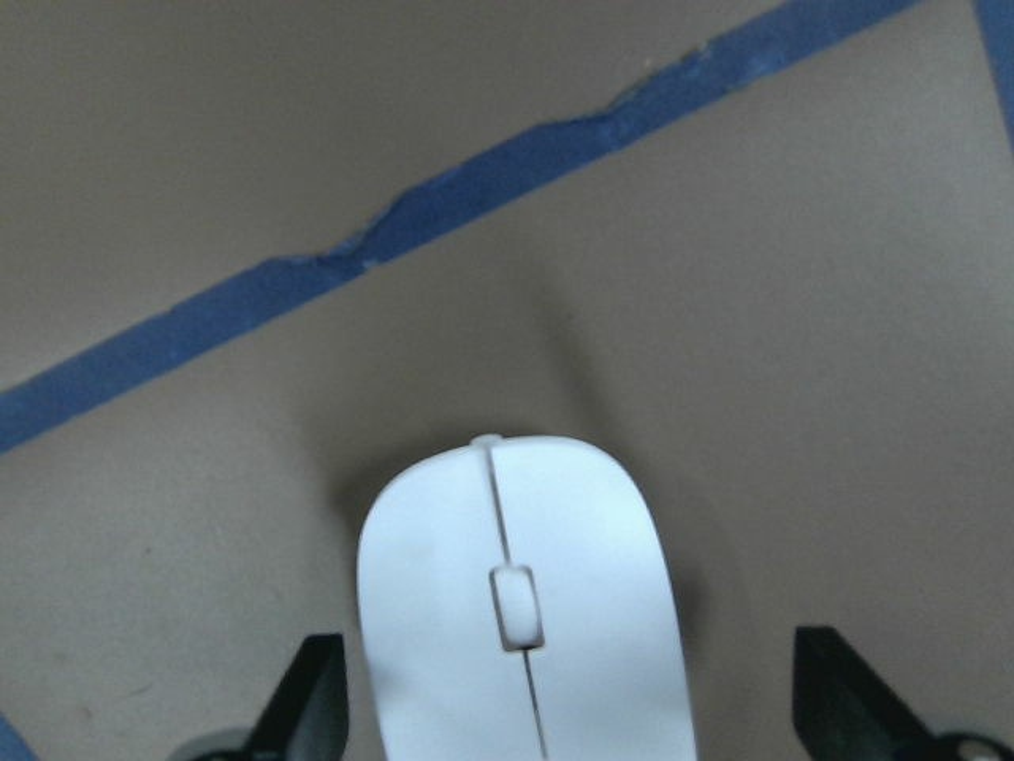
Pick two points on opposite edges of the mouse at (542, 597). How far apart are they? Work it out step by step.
Real span: about 5.7 cm
Edges: (358, 597), (672, 597)
Span in pixels = 672 - 358 = 314 px
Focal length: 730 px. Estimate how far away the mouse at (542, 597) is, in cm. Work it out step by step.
Depth = focal length * real span / span in pixels = 730 * 5.7 / 314 = 13.3 cm
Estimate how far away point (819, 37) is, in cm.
13.0
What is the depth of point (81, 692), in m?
0.150
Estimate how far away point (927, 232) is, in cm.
14.1
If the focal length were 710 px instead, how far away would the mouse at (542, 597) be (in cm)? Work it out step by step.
Depth = focal length * real span / span in pixels = 710 * 5.7 / 314 = 12.9 cm
